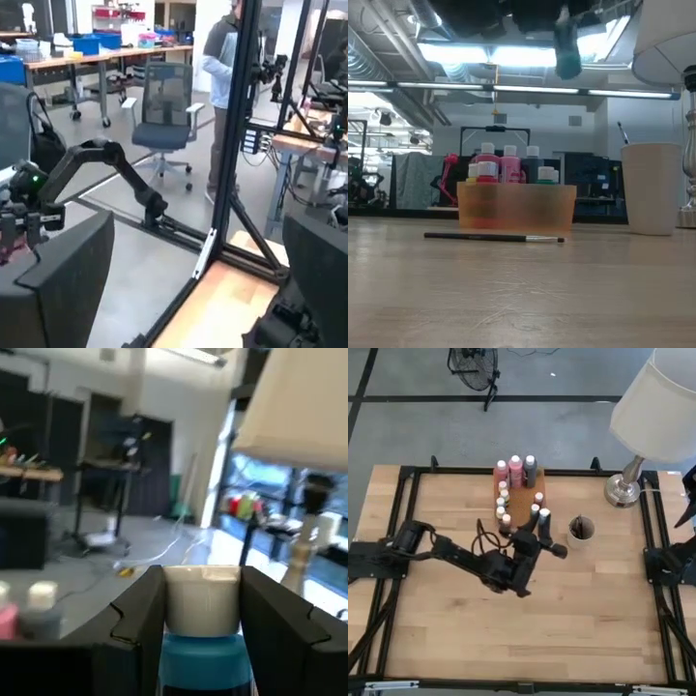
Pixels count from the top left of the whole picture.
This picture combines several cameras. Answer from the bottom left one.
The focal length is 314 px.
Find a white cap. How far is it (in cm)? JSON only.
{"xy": [199, 619], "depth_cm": 9.6}
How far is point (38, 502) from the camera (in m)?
2.744
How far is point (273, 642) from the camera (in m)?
0.074
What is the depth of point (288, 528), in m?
2.279
